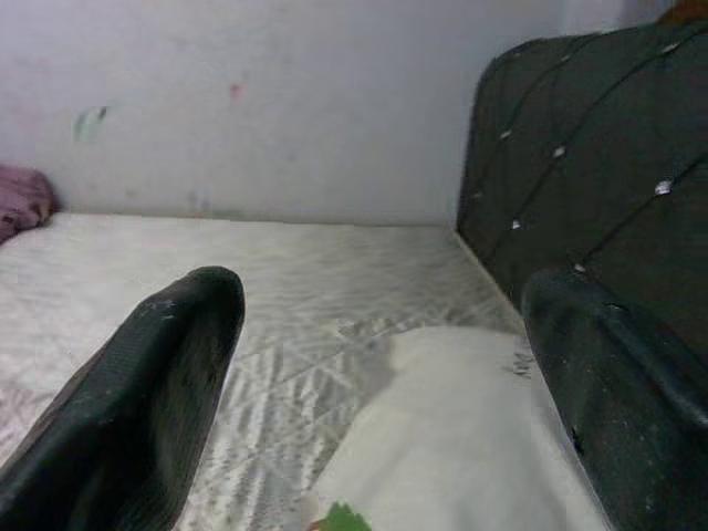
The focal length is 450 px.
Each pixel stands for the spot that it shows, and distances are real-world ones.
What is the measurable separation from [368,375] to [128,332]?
0.71m

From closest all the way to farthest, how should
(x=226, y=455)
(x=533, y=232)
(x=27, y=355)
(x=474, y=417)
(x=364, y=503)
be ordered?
(x=364, y=503) → (x=474, y=417) → (x=226, y=455) → (x=27, y=355) → (x=533, y=232)

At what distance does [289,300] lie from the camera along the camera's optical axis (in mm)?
960

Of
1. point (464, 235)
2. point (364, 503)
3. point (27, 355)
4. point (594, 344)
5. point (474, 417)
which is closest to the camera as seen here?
point (594, 344)

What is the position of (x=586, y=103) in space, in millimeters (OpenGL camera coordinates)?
(388, 273, -751)

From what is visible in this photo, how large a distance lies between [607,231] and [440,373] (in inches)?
14.62

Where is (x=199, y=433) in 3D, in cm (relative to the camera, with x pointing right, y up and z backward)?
(-2.8, -3.0, -8.0)

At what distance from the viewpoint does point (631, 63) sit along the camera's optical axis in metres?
0.67

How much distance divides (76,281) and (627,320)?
1.12 metres

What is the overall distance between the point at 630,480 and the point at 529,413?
430mm

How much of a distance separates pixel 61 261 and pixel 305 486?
860mm

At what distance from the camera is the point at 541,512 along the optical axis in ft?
1.18

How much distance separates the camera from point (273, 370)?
0.75 m

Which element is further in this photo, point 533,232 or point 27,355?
point 533,232

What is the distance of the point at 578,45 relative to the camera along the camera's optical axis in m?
0.83

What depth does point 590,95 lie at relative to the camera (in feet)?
2.44

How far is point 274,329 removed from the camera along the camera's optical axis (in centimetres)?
86.1

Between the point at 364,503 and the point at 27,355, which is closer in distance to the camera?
the point at 364,503

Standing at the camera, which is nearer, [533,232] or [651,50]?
[651,50]

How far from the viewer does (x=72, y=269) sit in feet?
3.36

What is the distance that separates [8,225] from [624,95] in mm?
1410

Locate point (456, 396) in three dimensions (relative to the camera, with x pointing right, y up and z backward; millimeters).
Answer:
(105, -138, -472)

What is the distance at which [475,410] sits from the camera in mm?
451
